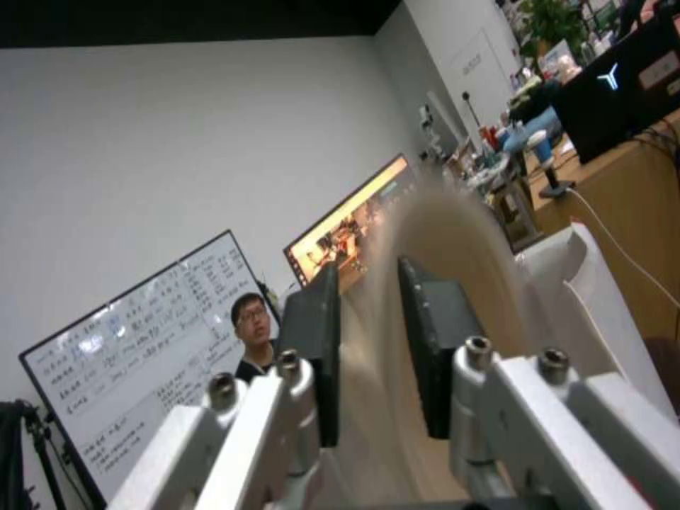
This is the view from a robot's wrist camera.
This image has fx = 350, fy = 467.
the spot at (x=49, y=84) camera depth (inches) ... 94.2
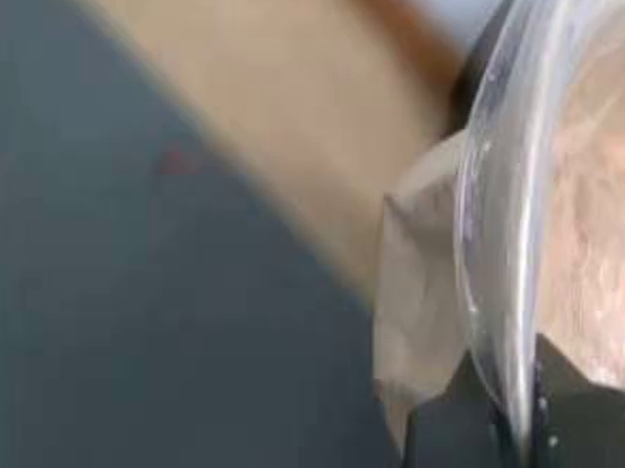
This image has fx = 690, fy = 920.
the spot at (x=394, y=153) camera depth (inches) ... 14.7
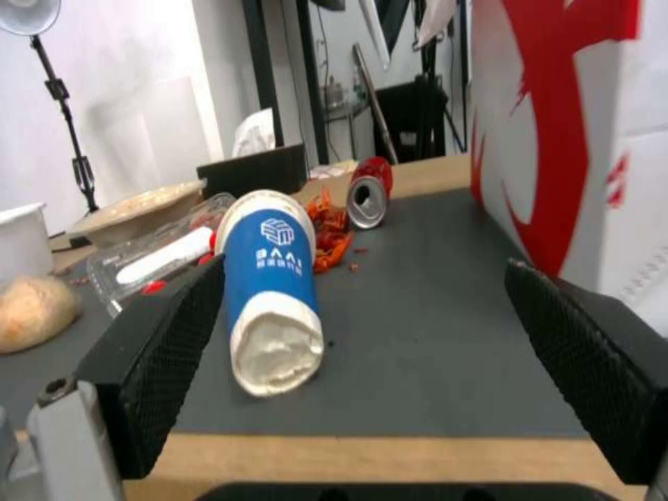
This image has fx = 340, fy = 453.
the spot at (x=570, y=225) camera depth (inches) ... 8.6
